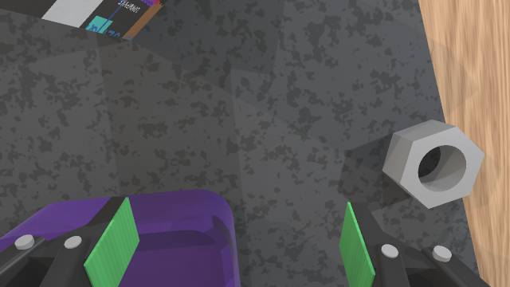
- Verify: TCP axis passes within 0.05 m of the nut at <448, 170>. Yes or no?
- no
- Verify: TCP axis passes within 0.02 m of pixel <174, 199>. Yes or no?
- no
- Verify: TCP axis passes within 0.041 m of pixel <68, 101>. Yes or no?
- no
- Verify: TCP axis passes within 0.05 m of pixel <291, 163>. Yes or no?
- yes
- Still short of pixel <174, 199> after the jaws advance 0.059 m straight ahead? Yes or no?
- no
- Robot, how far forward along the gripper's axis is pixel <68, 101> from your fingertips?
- around 0.056 m
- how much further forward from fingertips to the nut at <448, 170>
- around 0.053 m
